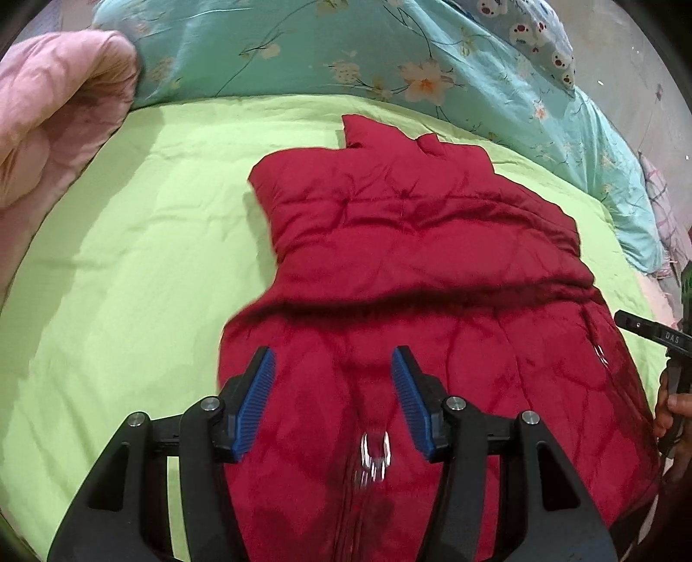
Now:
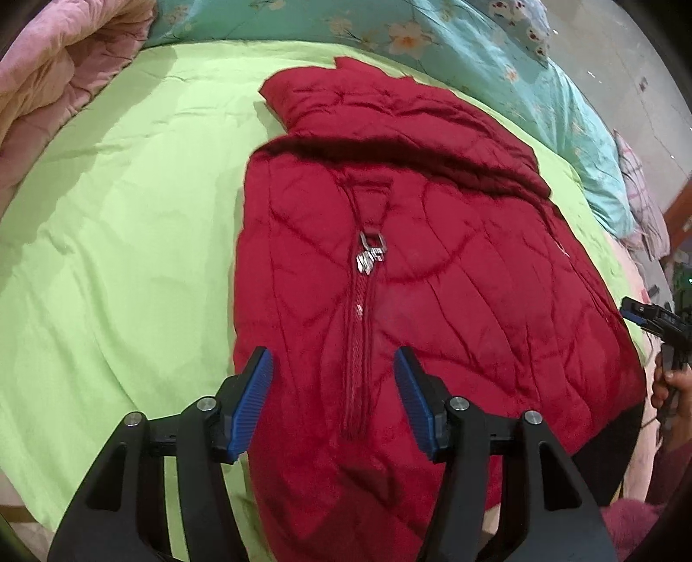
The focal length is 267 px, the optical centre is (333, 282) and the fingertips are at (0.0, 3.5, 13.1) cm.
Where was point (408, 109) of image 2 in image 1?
[435, 218]
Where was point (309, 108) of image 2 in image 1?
[300, 236]
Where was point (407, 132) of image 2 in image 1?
[433, 269]
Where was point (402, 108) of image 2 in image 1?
[427, 217]
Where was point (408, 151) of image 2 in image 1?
[434, 295]
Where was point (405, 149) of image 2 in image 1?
[429, 294]
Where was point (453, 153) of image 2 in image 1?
[493, 282]
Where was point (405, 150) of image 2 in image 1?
[429, 294]
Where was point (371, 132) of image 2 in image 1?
[382, 285]
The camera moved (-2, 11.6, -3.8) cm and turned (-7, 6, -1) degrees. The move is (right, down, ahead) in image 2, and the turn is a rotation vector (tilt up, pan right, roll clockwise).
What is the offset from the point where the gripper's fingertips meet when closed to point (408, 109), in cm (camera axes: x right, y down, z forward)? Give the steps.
Same point in image 1: (435, 218)
Lens distortion: too large to triangulate
Estimated depth ≈ 24.4 cm
Right of the camera ≈ 8.4 cm
Down from the camera ≈ -19.4 cm
From the fingertips = (right, down, depth) - fingertips = (8.4, -19.4, 24.4) - (0.0, 3.5, 13.1) = (8.4, -22.9, 11.3) cm
Between the fingers? no
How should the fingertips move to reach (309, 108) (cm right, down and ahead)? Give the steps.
Same point in image 1: (300, 236)
Lens distortion: too large to triangulate
Estimated depth ≈ 22.5 cm
Right of the camera ≈ -2.4 cm
Down from the camera ≈ -17.5 cm
From the fingertips = (right, down, depth) - fingertips = (-2.4, -17.5, 22.5) - (0.0, 3.5, 13.1) = (-2.4, -21.0, 9.4) cm
Between the fingers? no
